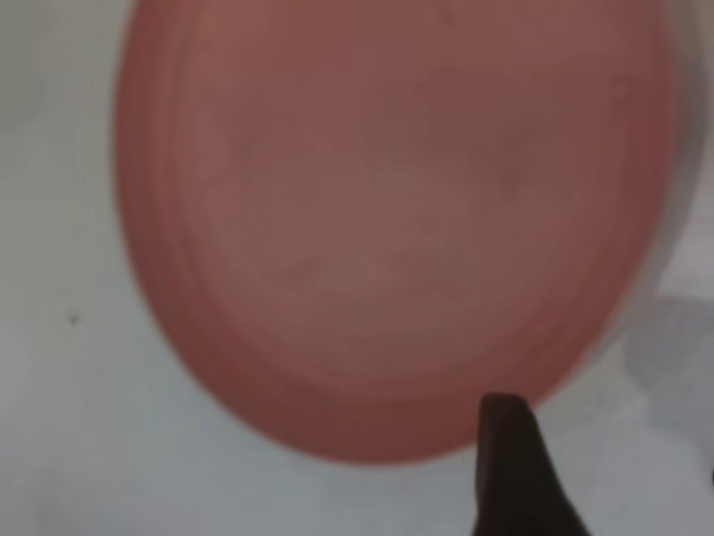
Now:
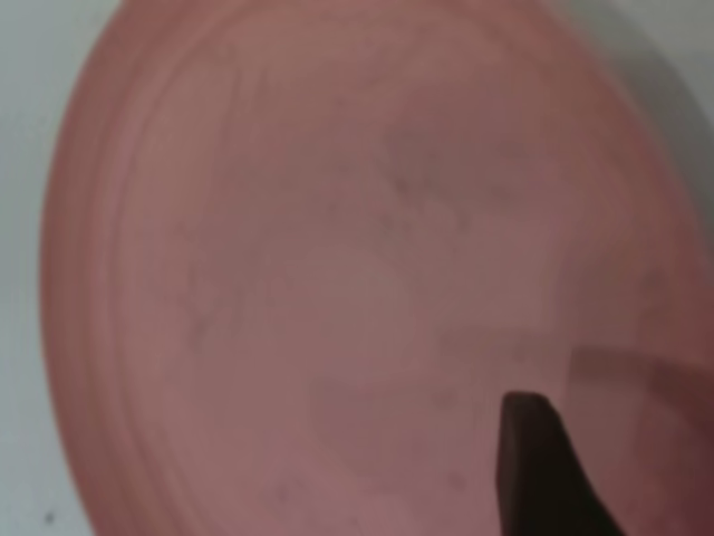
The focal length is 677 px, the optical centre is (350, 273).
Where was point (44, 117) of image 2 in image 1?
out of view
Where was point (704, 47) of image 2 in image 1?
out of view
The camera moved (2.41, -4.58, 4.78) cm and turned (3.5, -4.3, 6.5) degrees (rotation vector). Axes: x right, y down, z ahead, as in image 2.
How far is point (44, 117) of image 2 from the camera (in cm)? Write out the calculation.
Same point in image 1: out of view, so can't triangulate
Estimated depth: about 25.0 cm
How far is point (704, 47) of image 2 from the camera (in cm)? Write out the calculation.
Same point in image 1: out of view, so can't triangulate
Estimated depth: about 12.0 cm
